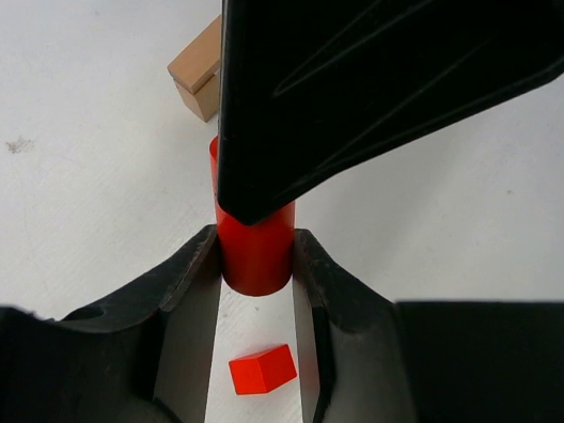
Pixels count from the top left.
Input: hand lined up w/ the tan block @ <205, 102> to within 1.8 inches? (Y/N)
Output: N
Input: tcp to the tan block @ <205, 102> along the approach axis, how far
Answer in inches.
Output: 7.3
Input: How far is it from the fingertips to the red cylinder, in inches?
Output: 0.9
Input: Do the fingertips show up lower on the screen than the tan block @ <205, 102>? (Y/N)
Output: Y
